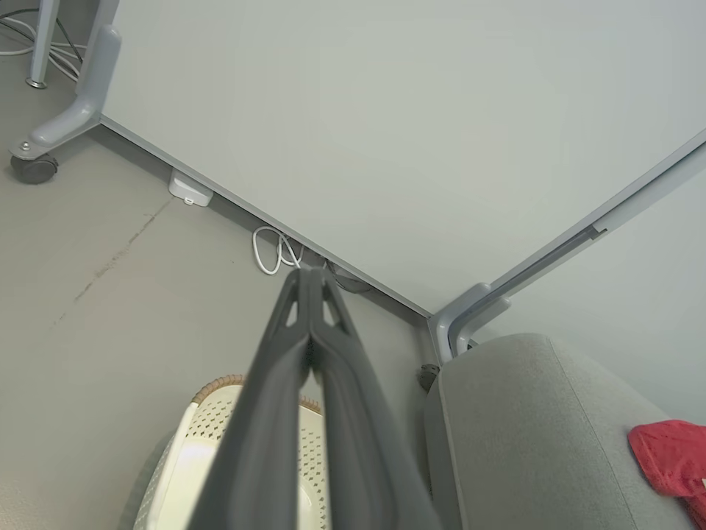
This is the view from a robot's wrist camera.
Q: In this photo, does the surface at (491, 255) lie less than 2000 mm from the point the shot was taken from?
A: yes
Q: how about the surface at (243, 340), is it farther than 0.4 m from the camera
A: yes
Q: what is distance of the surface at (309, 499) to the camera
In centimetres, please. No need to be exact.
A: It's about 49 cm away.
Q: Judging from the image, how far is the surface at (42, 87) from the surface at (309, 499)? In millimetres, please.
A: About 970 mm, straight-line.
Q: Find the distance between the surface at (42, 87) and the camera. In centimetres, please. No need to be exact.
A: Its depth is about 70 cm.
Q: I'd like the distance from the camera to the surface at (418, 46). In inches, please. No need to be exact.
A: The surface at (418, 46) sits about 23 in away.
